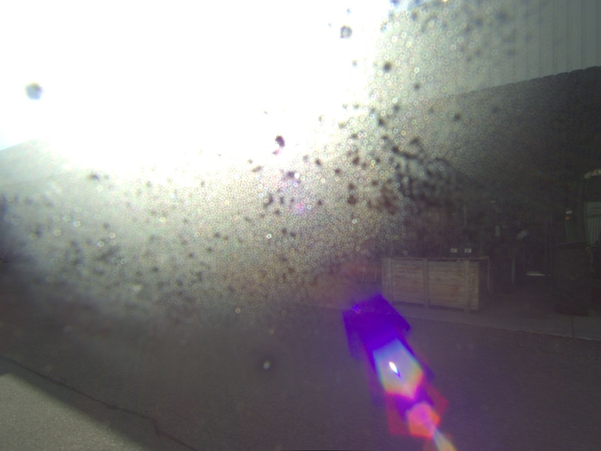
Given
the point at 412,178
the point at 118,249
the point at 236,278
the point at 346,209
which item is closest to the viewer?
the point at 236,278

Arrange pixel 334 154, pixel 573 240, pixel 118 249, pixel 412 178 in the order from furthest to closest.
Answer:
1. pixel 412 178
2. pixel 334 154
3. pixel 118 249
4. pixel 573 240

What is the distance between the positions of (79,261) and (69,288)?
18.4ft

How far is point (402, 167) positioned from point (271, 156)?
5.94m

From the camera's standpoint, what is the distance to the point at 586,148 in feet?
41.8

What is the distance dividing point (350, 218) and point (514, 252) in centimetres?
1466

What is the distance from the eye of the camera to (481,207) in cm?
1131

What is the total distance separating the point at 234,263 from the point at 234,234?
35.3 inches

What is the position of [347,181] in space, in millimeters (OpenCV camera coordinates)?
(2577, -2310, 19935)

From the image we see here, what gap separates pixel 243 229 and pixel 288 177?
964cm

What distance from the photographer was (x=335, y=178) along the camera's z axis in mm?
19636

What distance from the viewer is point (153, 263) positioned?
12049 mm

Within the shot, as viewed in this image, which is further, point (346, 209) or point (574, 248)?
point (346, 209)

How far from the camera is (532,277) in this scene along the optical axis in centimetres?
1396

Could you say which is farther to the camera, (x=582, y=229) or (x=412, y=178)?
(x=412, y=178)

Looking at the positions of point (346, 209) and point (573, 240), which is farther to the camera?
point (346, 209)

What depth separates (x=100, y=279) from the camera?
42.5ft

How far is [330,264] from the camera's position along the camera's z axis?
14611mm

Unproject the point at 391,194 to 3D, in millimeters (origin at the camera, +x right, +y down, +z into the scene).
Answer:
(5547, -1821, 22048)

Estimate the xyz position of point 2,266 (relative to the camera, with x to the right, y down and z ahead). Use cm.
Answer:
(-1428, 189, 1858)

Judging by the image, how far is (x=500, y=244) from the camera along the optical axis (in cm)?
993

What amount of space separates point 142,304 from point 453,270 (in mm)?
6572

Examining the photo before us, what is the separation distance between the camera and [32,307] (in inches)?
307
